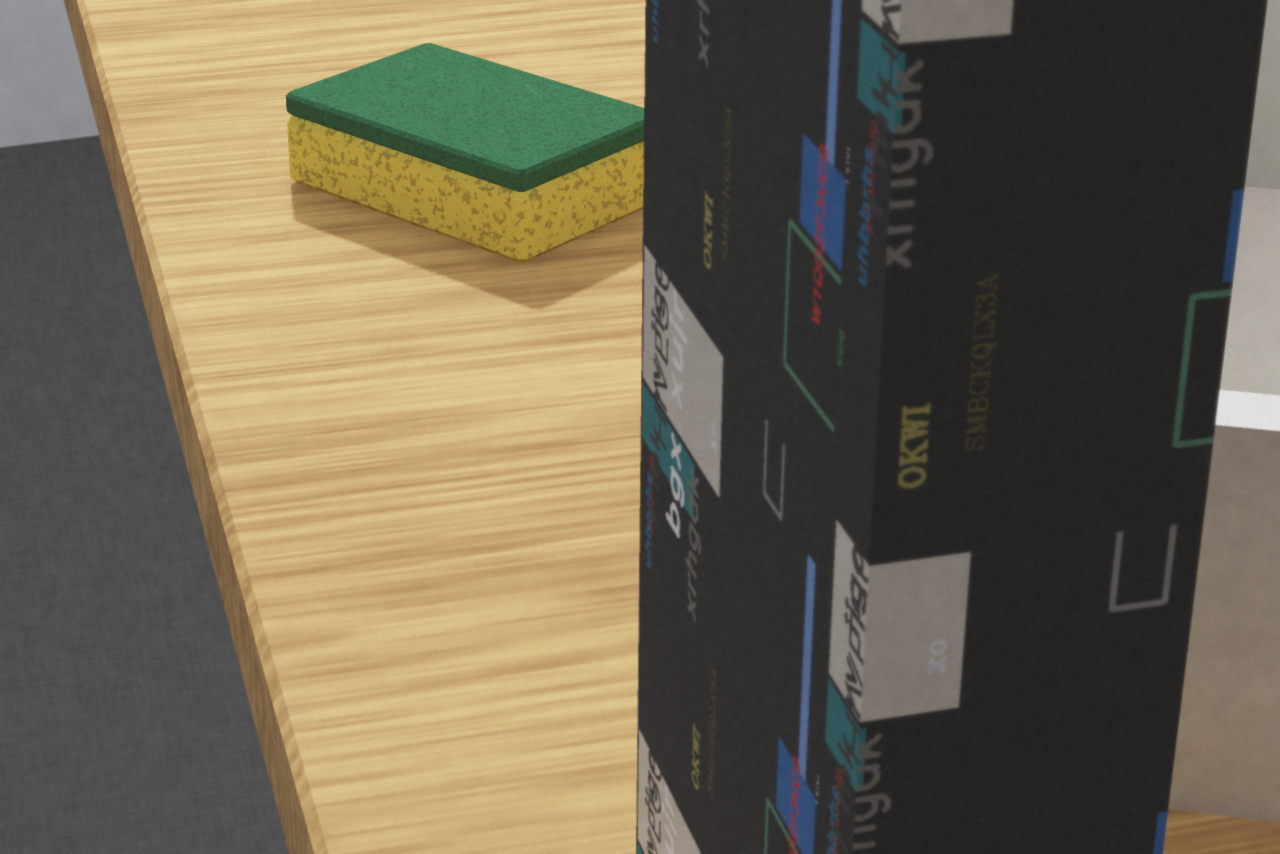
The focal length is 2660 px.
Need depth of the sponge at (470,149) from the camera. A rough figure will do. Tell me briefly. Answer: Depth: 66 cm.
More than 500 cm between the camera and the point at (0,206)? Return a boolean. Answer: false
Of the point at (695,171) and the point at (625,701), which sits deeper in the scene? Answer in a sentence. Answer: The more distant is the point at (625,701).
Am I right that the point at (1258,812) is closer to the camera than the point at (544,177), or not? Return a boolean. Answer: true
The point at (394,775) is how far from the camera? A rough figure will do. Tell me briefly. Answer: Roughly 47 cm.
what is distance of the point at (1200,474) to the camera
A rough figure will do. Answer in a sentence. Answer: The camera is 30 cm from the point at (1200,474).
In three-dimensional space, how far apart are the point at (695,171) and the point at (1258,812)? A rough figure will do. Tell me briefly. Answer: ~18 cm
